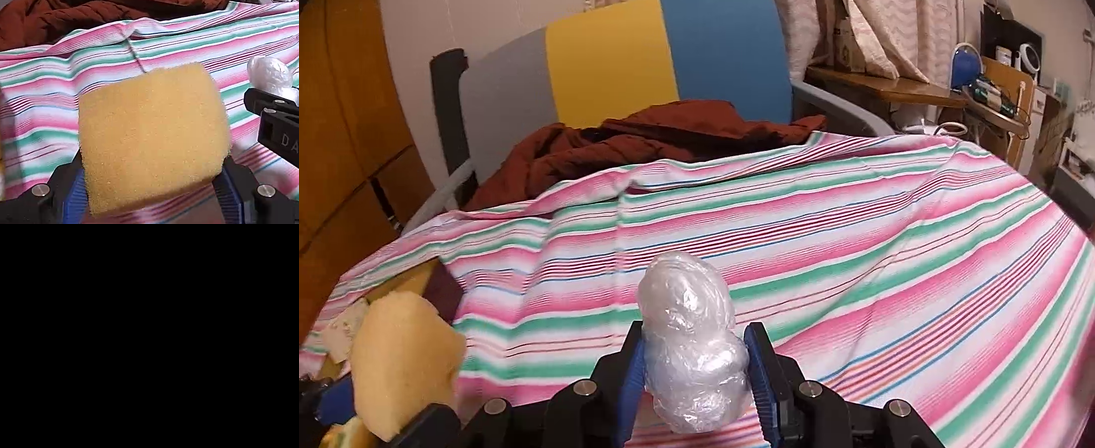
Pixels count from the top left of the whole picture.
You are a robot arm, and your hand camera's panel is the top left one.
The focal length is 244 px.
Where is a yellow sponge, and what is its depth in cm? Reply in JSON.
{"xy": [151, 138], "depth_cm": 9.5}
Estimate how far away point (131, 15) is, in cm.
57.8
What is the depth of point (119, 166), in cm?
9.2
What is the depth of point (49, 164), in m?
0.223
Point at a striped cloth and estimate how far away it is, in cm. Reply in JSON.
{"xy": [296, 38], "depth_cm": 45.3}
